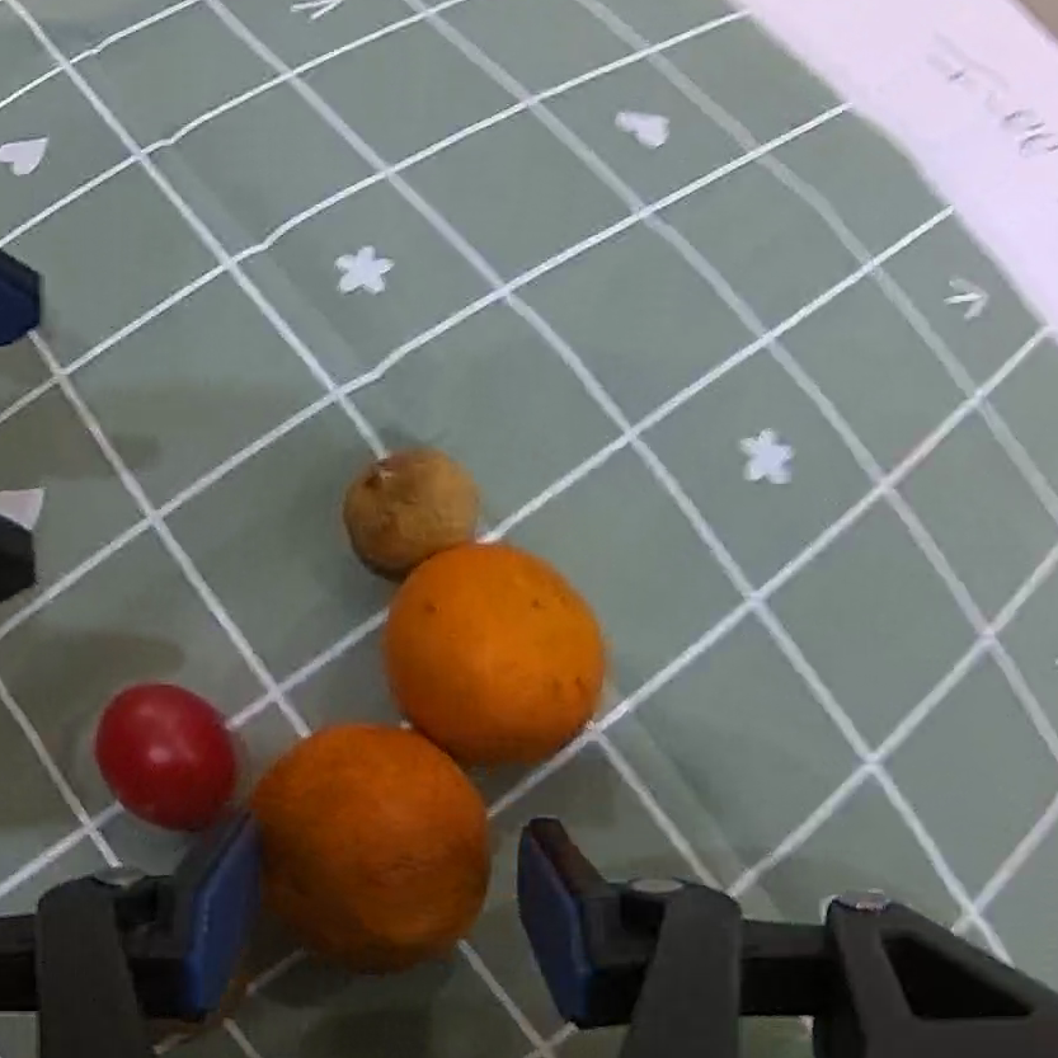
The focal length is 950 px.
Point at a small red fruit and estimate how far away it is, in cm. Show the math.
Pixel: (161, 741)
Edges: (131, 812), (201, 699)
Span in the image = √((201 - 131)² + (812 - 699)²) = 133 px
True span ≈ 2.6 cm
Distance from the camera = focal length × true span / span in the image = 950 × 2.6 / 133 = 18.6 cm
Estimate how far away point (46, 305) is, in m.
0.220
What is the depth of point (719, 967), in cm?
8.1
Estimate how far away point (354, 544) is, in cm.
19.7
